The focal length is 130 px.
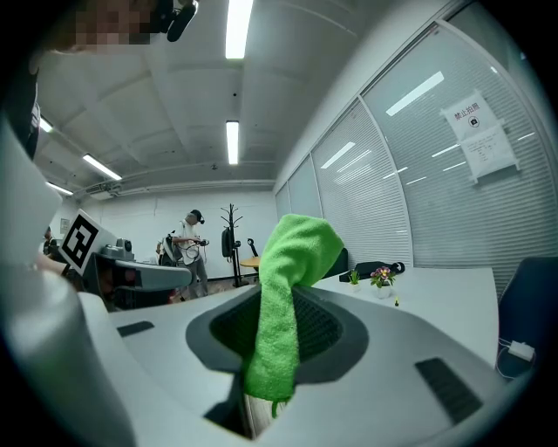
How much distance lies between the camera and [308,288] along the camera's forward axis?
0.092 meters

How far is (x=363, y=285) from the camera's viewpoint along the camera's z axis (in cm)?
67.2

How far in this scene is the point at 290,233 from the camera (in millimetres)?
119

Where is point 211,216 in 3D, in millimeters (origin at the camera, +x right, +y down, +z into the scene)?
(-1833, -117, 3369)

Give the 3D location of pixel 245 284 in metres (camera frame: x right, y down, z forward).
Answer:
(-0.778, 1.481, 2.875)

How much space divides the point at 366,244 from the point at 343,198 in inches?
22.42

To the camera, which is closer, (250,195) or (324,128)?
(324,128)

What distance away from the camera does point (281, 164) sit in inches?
124.47

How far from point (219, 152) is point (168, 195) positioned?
194.9 cm

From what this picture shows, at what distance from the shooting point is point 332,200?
1.576 metres

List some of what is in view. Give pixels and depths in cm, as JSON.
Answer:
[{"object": "person", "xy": [187, 249], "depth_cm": 173.9}]

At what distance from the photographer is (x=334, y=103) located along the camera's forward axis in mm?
1222

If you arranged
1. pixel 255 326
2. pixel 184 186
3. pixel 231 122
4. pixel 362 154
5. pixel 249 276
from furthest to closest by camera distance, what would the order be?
pixel 249 276
pixel 184 186
pixel 231 122
pixel 362 154
pixel 255 326

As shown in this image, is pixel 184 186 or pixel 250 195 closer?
pixel 184 186

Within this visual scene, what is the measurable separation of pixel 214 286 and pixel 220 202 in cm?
219.7

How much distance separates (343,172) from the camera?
4.386ft

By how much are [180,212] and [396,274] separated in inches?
171.20

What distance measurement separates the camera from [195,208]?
329.4 cm
